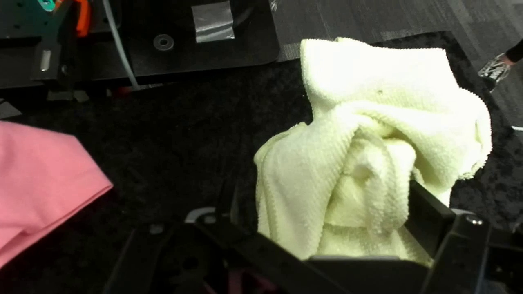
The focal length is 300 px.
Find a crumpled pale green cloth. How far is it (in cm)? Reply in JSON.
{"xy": [298, 184], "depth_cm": 15.6}
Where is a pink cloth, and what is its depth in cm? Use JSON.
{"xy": [45, 176], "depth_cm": 18.2}
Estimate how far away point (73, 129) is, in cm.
21.2
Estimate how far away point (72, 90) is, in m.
0.216
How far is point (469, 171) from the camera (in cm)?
20.7
